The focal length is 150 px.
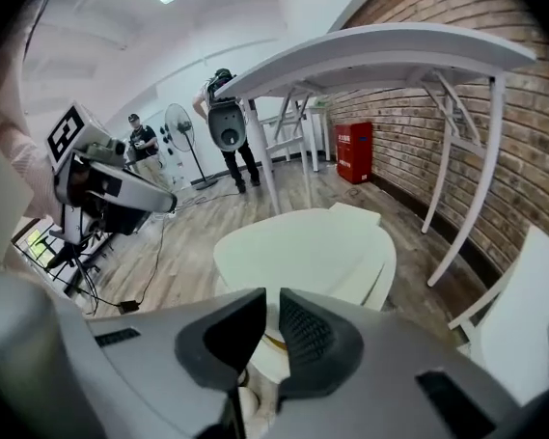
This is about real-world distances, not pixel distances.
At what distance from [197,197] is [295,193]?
4.884 ft

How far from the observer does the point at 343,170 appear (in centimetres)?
134.8

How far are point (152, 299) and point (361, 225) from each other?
1.067m

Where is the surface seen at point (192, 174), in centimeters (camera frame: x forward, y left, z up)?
(263.4, 166.9, 92.1)

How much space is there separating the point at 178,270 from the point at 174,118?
7.646 feet

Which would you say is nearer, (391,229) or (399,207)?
(391,229)

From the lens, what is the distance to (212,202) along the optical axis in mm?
1652

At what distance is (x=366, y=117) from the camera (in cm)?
95.7

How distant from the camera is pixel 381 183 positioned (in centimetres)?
102.8

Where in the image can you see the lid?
(304, 249)

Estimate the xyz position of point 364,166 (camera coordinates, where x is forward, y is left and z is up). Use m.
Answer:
(1.122, -0.803, 0.475)

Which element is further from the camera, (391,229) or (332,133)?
(332,133)

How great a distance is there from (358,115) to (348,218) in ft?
4.626

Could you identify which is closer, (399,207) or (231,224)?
(399,207)

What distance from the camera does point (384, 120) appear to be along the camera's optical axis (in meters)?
0.768

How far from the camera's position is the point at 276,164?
249.0 centimetres

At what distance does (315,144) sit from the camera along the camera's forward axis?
1513 mm

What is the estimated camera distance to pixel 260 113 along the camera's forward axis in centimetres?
208.9
